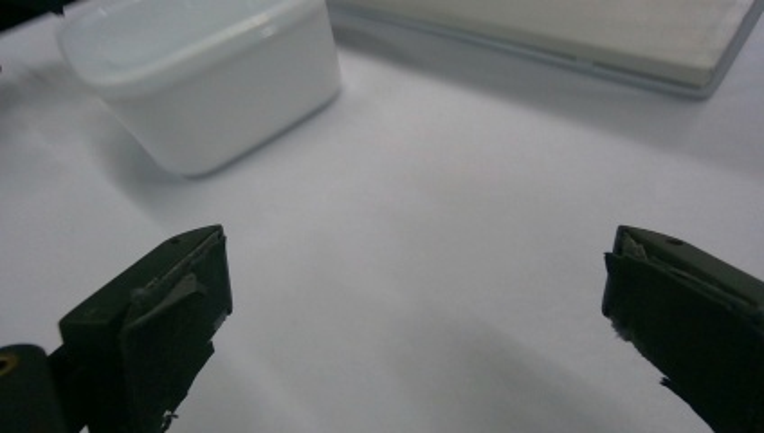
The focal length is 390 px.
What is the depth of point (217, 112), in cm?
19.1
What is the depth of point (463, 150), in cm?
19.2
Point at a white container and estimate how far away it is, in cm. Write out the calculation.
Location: (211, 71)
Edge pixels: (92, 87), (337, 87)
Size in the image = 337 − 92 = 245 px
Actual size ≈ 11.7 cm
Distance from the camera = focal length × actual size ÷ size in the image = 390 × 11.7 ÷ 245 = 18.6 cm
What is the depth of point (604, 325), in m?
0.131
